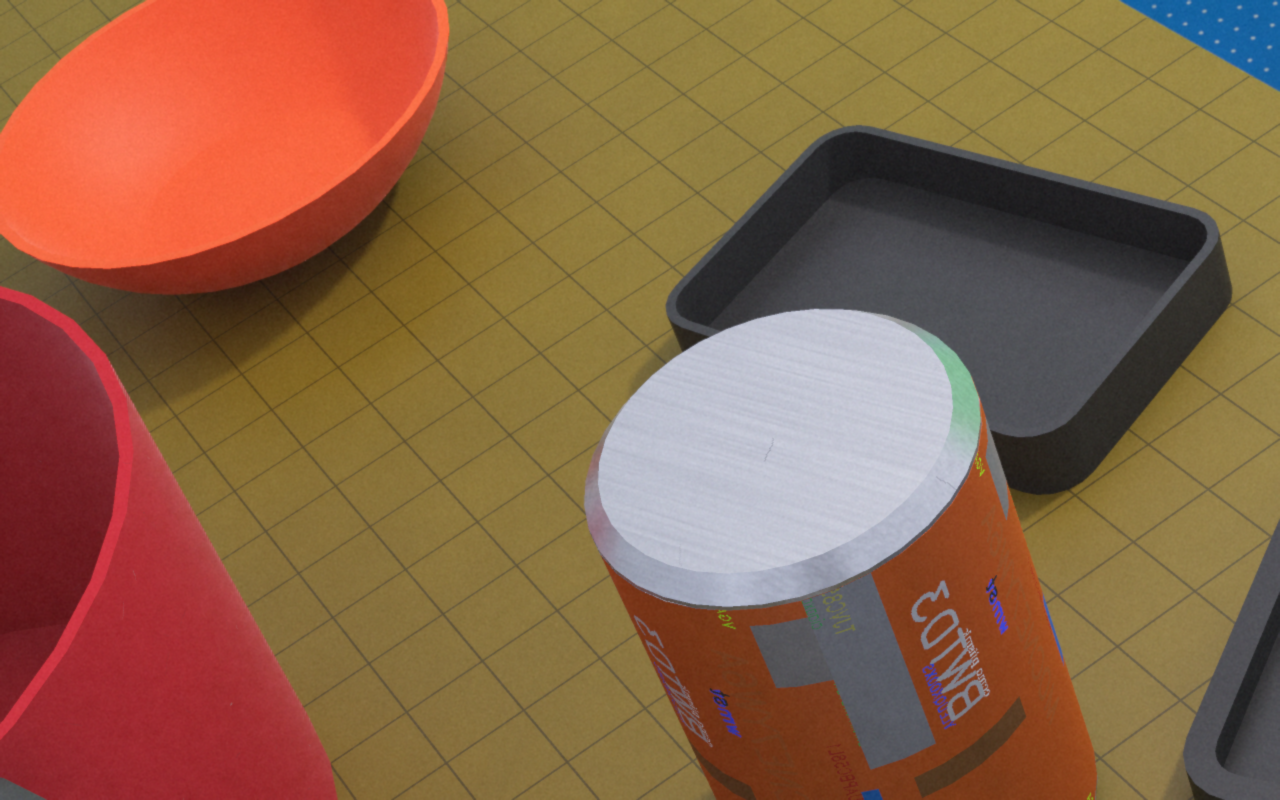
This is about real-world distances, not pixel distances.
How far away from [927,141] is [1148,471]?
0.121m

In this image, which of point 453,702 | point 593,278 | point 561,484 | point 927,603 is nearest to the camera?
point 927,603

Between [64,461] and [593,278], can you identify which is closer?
[64,461]

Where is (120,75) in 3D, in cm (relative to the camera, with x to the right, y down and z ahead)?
(-15.6, -9.7, 82.1)

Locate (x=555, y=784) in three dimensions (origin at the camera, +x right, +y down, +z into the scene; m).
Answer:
(-0.018, 0.084, 0.598)

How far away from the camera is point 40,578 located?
673 mm

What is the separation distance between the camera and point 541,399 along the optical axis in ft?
2.278

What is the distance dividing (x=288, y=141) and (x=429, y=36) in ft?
0.199

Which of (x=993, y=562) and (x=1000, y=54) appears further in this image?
(x=1000, y=54)

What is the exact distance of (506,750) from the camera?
0.610 meters

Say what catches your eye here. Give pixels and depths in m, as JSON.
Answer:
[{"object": "bowl", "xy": [218, 138], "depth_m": 0.823}]

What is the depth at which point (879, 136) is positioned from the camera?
698 mm

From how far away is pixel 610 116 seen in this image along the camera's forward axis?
2.542 feet

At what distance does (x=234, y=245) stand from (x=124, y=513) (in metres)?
0.205

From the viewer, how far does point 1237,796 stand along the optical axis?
0.526m

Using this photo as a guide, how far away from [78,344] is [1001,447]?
0.664ft

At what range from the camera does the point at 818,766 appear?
496 millimetres

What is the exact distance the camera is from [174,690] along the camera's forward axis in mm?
534
